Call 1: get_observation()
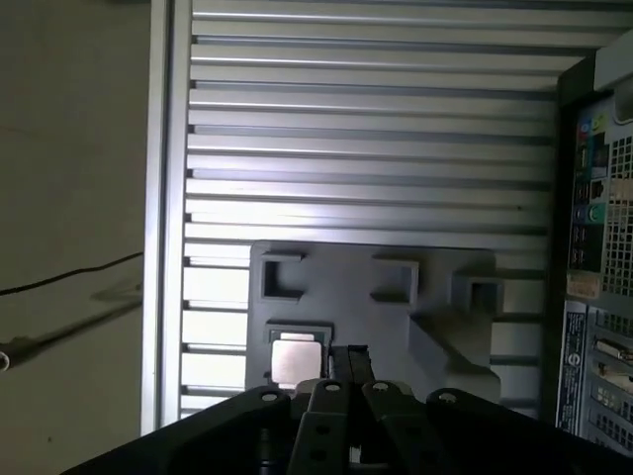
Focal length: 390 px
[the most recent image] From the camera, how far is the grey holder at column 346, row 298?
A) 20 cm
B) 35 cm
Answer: B) 35 cm
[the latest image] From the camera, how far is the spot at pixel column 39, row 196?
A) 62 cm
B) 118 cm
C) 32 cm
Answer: B) 118 cm
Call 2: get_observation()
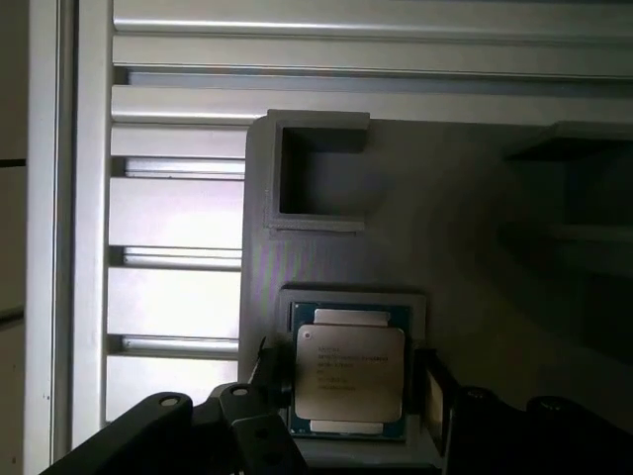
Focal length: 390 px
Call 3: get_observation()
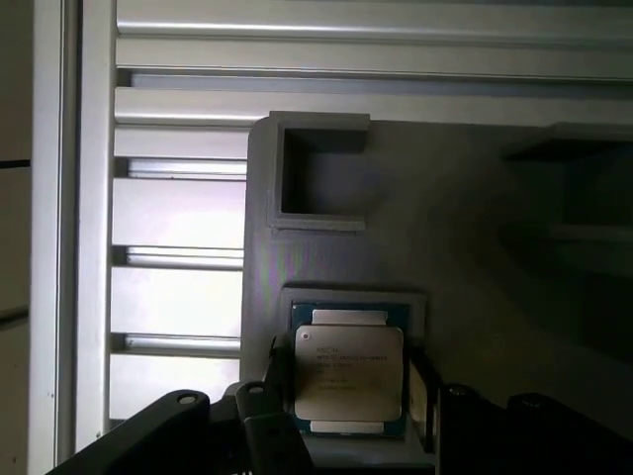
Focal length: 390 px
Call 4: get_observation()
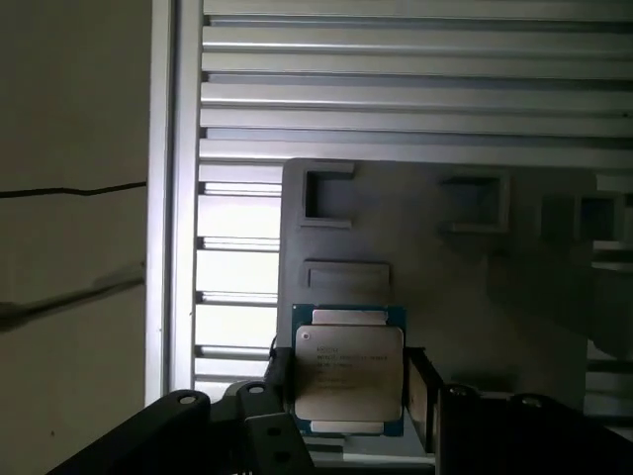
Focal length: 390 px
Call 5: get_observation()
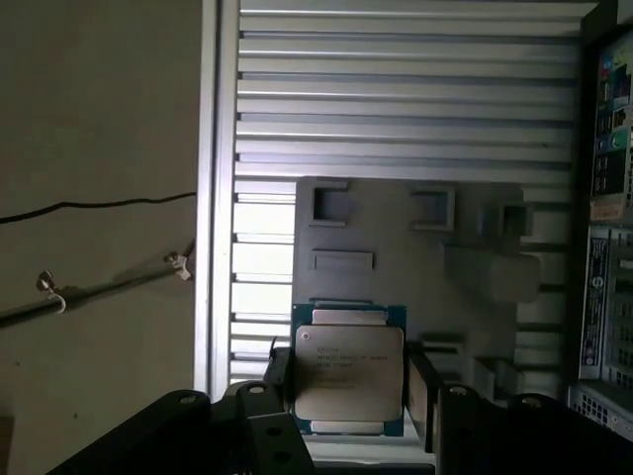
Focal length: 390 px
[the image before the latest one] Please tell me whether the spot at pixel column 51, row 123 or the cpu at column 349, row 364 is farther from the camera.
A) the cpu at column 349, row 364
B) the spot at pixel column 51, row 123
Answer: B) the spot at pixel column 51, row 123
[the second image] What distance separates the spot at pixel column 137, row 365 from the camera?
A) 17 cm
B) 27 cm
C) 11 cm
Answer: A) 17 cm
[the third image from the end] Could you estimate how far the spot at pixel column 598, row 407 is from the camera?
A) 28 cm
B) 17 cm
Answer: B) 17 cm
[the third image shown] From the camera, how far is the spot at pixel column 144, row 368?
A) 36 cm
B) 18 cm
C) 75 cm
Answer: B) 18 cm
